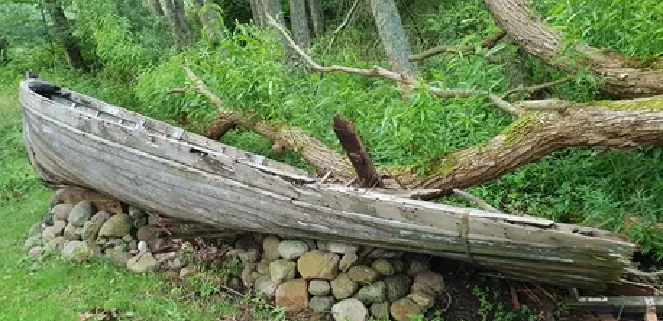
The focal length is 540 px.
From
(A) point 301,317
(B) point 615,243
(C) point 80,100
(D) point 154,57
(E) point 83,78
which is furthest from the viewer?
(E) point 83,78

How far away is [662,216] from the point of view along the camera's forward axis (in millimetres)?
3765

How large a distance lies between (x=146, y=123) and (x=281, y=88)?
55.2 inches

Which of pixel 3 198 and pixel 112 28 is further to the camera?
pixel 112 28

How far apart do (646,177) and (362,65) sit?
101 inches

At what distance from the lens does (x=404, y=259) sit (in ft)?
12.2

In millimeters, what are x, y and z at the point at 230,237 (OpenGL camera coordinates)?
(-807, -620, -4299)

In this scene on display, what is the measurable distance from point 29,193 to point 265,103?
3.86 m

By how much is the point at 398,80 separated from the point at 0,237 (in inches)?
170

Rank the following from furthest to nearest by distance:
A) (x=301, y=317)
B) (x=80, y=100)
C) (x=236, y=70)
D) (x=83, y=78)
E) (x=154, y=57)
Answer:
(x=83, y=78) → (x=154, y=57) → (x=80, y=100) → (x=236, y=70) → (x=301, y=317)

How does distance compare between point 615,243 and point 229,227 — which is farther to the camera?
point 229,227

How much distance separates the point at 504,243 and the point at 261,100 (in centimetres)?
257

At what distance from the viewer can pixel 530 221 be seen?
2.94 meters

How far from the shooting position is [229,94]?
494 cm

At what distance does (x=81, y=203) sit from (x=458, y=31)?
5.22m

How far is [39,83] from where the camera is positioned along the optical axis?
224 inches

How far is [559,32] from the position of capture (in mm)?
4123

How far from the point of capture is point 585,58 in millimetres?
3913

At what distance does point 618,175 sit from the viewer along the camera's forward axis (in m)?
3.96

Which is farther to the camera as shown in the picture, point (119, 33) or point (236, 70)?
point (119, 33)

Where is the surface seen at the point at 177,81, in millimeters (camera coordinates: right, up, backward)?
(-1613, 825, -5597)

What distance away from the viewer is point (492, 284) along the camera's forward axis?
3689mm

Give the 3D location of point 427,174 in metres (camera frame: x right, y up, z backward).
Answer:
(0.66, -0.10, -3.82)
